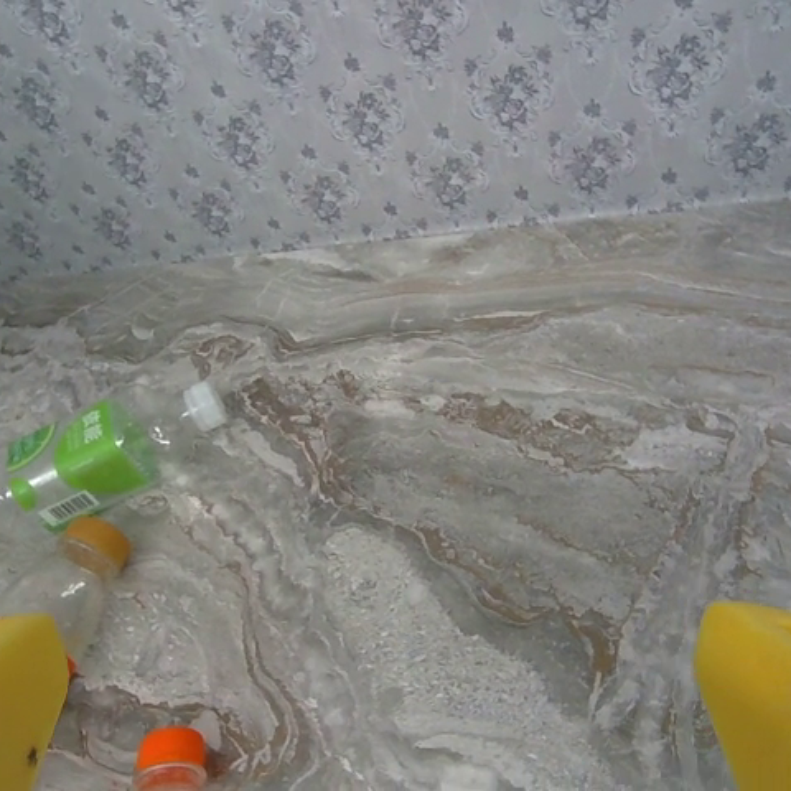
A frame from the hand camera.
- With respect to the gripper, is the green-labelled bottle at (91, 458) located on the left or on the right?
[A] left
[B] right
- A
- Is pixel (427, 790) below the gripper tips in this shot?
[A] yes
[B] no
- A
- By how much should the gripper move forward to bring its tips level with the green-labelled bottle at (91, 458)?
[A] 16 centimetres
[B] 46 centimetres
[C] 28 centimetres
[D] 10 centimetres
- C
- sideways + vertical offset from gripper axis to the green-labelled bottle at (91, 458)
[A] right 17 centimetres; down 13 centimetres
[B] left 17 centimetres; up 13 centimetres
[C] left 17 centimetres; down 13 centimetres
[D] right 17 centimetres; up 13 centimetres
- C
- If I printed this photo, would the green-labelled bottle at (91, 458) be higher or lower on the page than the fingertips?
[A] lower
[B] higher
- B
